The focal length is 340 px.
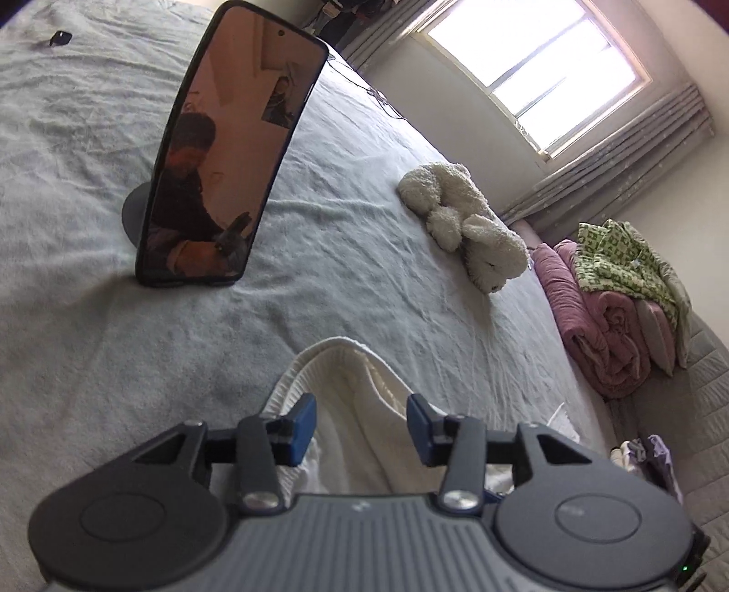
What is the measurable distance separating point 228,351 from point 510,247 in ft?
1.665

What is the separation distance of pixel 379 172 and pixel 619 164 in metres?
2.348

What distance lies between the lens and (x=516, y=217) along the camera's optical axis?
7.085 feet

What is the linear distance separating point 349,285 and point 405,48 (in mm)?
2411

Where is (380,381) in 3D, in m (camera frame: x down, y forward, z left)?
(0.037, 0.208, -0.013)

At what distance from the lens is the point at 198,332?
17.1 centimetres

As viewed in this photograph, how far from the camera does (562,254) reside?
4.171ft

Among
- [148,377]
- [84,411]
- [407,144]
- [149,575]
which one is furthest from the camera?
[407,144]

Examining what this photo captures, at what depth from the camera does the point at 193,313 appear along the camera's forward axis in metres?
0.176

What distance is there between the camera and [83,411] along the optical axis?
0.104 m

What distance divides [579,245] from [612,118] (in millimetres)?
1609

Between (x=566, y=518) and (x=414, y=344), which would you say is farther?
(x=414, y=344)

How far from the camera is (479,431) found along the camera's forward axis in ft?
0.296

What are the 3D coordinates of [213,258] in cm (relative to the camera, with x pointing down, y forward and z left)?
(-3.7, 18.8, 8.8)

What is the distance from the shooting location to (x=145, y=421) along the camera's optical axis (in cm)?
12.4

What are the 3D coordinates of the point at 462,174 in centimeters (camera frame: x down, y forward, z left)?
(-28.6, 60.3, -19.9)

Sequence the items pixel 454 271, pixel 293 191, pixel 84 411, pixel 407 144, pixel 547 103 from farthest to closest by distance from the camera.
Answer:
1. pixel 547 103
2. pixel 407 144
3. pixel 454 271
4. pixel 293 191
5. pixel 84 411

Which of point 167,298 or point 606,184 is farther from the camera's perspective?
point 606,184

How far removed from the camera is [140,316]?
0.491ft

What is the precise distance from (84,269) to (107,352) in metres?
0.051

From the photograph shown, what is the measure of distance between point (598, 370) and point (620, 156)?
179.0 centimetres

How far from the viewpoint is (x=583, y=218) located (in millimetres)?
2090

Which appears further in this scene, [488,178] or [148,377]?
[488,178]
